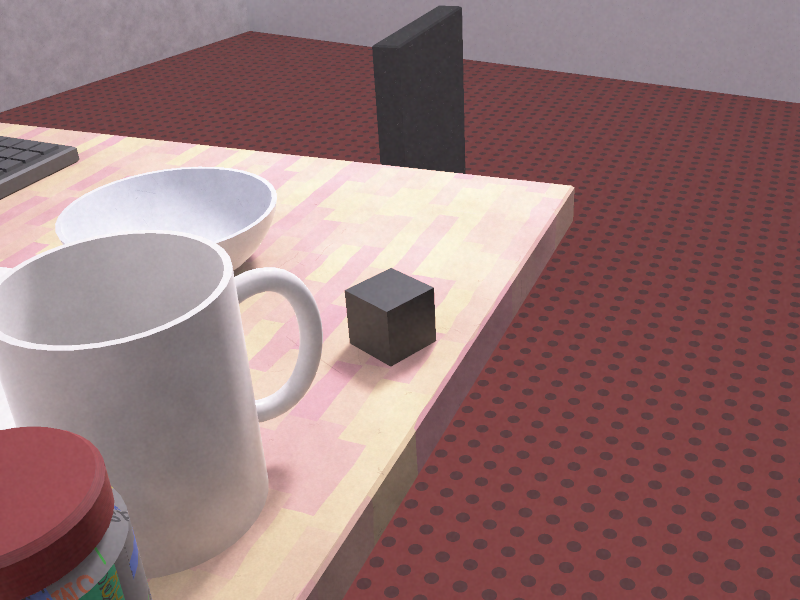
- farthest of the mug located at (154, 381) and the block located at (391, 316): The block.
- camera range to the spot at pixel (268, 457): 39.7 centimeters.
- distance between the block located at (391, 316) and the mug located at (154, 381): 16.1 centimeters.
- 3D distance between the spot at pixel (120, 67) and the spot at pixel (268, 457): 407.1 centimeters.
